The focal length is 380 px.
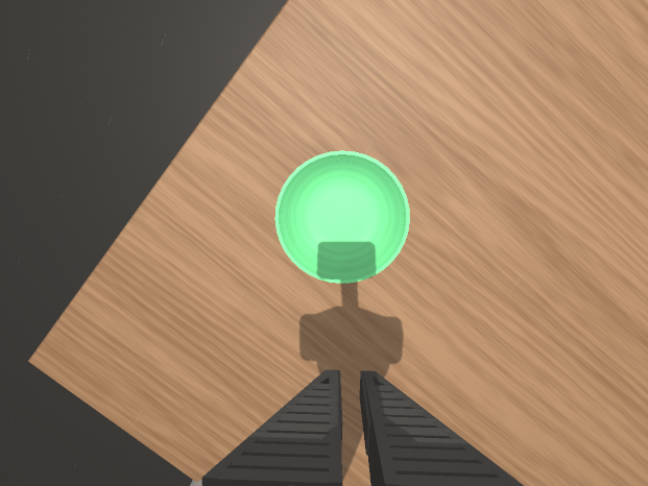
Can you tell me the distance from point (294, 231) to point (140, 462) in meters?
1.736

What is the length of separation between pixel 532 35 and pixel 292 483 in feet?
1.272

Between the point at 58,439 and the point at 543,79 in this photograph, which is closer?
the point at 543,79

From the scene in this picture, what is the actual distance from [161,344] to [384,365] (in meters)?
0.249

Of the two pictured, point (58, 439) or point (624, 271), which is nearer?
point (624, 271)

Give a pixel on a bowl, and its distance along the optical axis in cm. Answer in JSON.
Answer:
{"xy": [342, 217], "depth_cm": 37.7}

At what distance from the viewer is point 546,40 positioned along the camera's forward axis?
333 mm

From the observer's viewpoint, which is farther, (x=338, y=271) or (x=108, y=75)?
(x=108, y=75)

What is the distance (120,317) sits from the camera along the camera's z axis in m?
0.422

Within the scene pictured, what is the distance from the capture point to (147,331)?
0.424 metres

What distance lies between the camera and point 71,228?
4.548ft

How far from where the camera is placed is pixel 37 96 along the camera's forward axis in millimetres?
1279

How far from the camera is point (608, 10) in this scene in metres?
0.326

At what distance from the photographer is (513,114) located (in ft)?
1.146

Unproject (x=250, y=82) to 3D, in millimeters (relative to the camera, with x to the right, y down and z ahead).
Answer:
(-68, -149, 355)

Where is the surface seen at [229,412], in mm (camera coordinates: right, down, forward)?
(-110, 196, 444)

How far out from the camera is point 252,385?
1.421ft

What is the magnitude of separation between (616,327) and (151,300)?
486 mm
